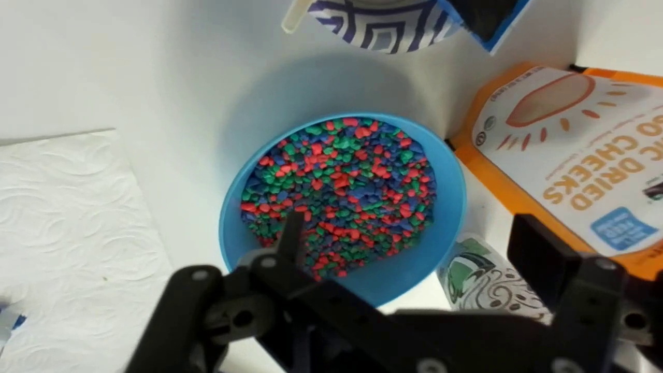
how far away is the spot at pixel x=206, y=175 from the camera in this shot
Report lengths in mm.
Depth: 291 mm.

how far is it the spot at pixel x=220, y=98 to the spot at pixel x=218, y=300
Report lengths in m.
0.19 m

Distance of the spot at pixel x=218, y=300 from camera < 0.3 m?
Yes.

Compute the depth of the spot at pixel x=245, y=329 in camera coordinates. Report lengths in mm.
Its depth is about 115 mm.

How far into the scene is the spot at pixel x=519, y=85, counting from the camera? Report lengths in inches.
Looks like 11 in.

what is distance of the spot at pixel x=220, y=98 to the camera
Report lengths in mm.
Around 263 mm.

